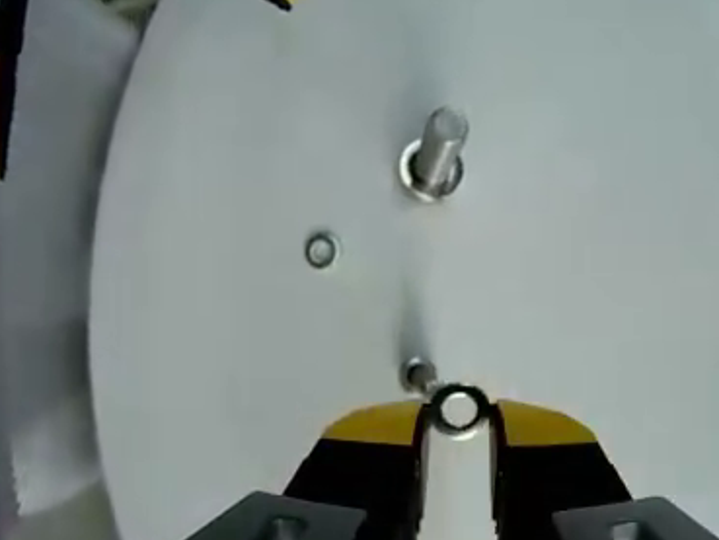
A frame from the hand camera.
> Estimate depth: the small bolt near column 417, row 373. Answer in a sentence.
The small bolt near column 417, row 373 appears at a camera distance of 8.4 in.
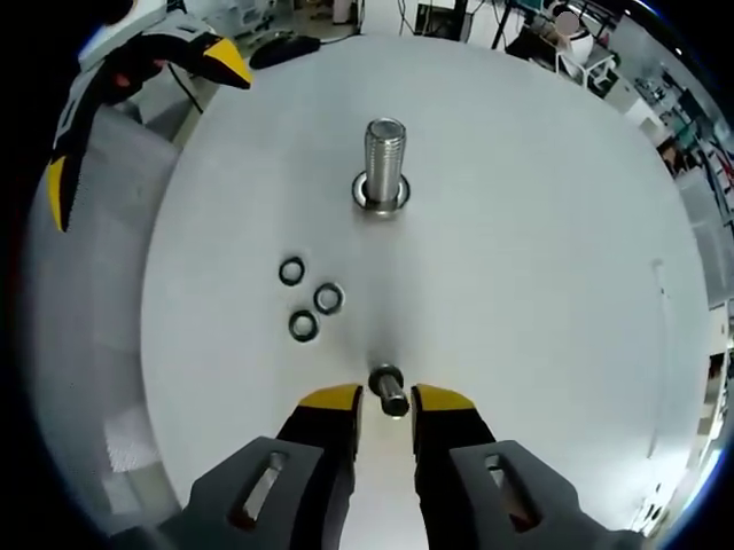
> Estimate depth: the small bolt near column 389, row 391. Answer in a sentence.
The small bolt near column 389, row 391 appears at a camera distance of 4.6 in.
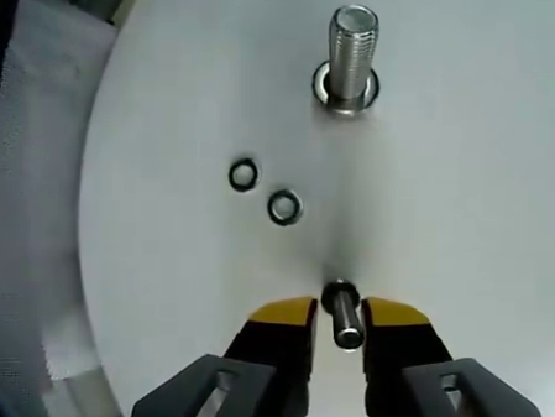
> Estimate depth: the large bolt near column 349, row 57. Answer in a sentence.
The large bolt near column 349, row 57 appears at a camera distance of 3.5 in.
